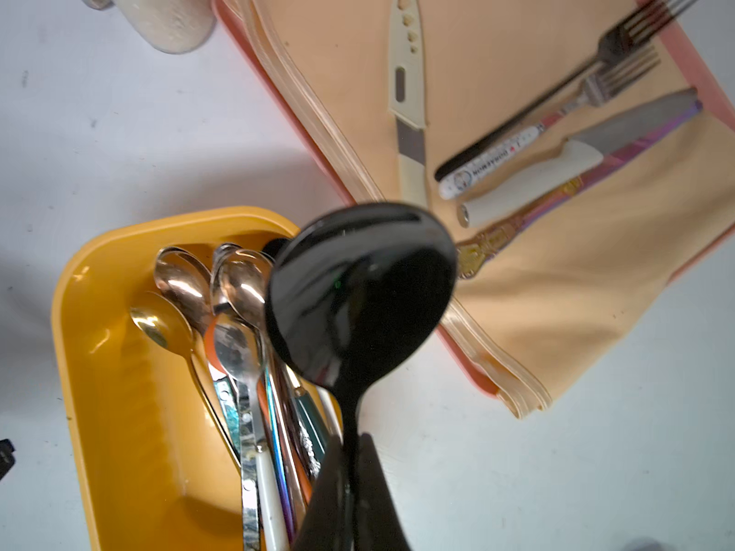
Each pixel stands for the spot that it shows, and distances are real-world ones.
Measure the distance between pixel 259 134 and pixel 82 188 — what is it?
0.472ft

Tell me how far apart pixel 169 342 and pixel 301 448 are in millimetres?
117

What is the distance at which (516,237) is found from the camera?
0.777 ft

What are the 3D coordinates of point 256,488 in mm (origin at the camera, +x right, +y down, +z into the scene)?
(-78, 138, 209)

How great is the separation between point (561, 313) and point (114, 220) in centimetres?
34.3

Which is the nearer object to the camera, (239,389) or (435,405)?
(239,389)

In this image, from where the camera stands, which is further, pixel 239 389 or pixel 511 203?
pixel 511 203

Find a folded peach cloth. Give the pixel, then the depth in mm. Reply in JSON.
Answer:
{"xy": [573, 286], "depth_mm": 237}

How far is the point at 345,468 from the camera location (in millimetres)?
76

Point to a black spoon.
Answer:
(359, 295)

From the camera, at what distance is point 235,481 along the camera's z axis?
235 millimetres

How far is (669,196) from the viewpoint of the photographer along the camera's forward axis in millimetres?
245

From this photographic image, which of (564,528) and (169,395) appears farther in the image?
(564,528)

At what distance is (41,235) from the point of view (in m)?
0.221

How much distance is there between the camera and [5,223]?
8.62 inches

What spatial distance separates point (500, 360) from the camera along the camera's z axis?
225 millimetres

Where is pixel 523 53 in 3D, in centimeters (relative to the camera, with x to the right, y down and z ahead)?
(11.3, -15.1, 23.5)

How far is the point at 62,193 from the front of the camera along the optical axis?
0.222 metres

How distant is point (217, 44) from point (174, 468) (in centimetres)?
30.8
